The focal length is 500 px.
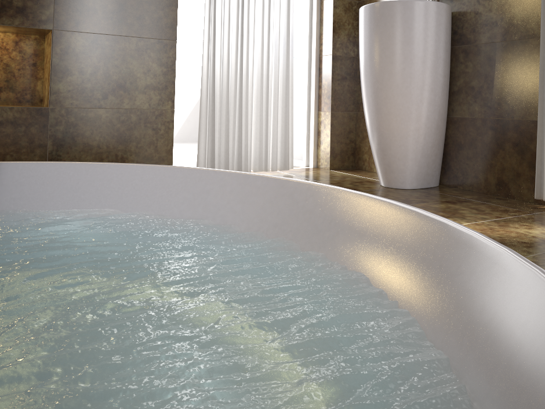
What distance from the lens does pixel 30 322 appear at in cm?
77

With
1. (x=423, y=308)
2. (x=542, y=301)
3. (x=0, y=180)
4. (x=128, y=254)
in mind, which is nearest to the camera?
(x=542, y=301)

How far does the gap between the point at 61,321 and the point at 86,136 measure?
5.79 feet

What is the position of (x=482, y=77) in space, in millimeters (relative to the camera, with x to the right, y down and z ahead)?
(1007, -594, 2311)

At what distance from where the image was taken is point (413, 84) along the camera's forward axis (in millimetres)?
2264

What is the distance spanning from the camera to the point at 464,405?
60cm

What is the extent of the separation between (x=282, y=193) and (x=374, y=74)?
1.30m

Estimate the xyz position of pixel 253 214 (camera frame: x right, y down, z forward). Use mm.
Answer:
(-47, 22, 1301)

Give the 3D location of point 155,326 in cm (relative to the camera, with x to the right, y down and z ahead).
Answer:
(-16, 16, 76)

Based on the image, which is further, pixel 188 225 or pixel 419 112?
pixel 419 112

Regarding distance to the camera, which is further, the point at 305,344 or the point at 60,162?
the point at 60,162

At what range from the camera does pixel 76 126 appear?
2.34 m

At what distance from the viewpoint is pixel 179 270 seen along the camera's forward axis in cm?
98

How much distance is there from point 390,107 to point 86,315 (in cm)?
185

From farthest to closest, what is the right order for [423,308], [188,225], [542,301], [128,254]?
[188,225] → [128,254] → [423,308] → [542,301]

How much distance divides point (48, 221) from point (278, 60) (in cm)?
176

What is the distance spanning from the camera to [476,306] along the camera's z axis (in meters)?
0.69

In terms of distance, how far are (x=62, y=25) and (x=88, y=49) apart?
0.51 feet

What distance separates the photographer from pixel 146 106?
2.48m

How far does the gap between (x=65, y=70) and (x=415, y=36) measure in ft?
5.36

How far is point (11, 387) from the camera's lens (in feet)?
2.06

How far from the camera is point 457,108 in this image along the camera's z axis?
2.46 meters
